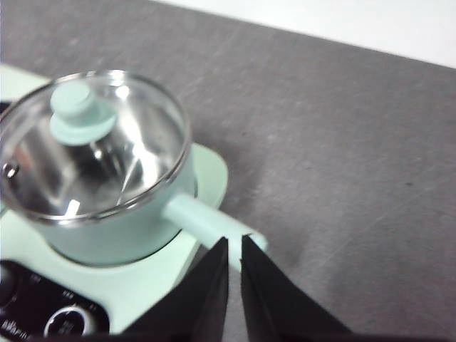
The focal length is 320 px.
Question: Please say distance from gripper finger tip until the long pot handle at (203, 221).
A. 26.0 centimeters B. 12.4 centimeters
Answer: B. 12.4 centimeters

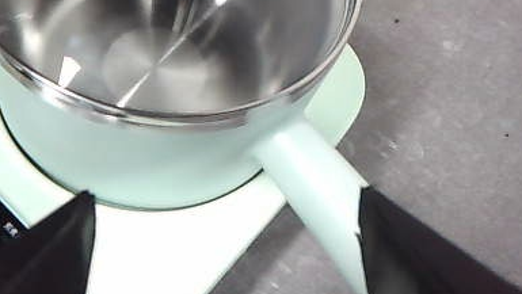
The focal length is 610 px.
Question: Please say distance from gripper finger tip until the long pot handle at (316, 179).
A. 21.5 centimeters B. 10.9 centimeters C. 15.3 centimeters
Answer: B. 10.9 centimeters

